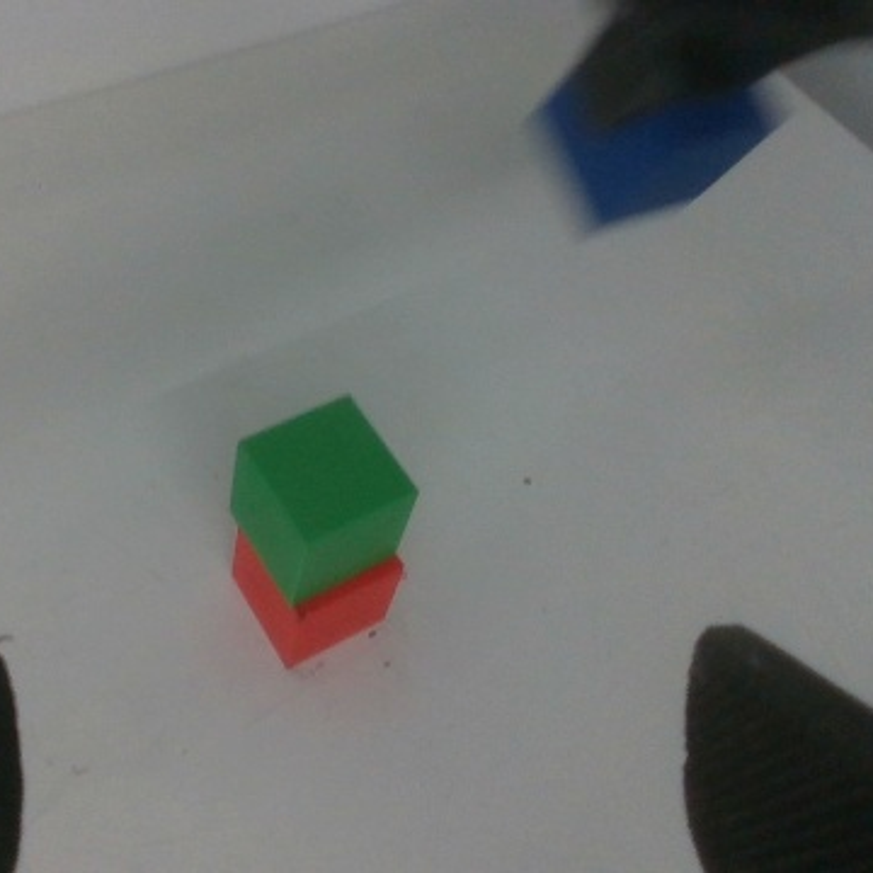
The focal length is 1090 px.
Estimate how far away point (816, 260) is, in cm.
63.1
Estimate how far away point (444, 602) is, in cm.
48.4
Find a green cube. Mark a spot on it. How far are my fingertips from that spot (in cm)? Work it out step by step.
Where the fingertips would meet: at (361, 705), depth ~ 11.9 cm
Green cube: at (323, 498), depth ~ 39.0 cm
Forward = object depth - fingertip depth = 39.0 - 11.9 = 27.1 cm
Right of the fingertips ~ -0.5 cm
Down from the fingertips ~ -0.9 cm
Straight-line distance = sqrt(forward**2 + right**2 + down**2) = sqrt(27.1**2 + (-0.5)**2 + (-0.9)**2) = 27.1 cm
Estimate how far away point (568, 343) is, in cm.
57.8
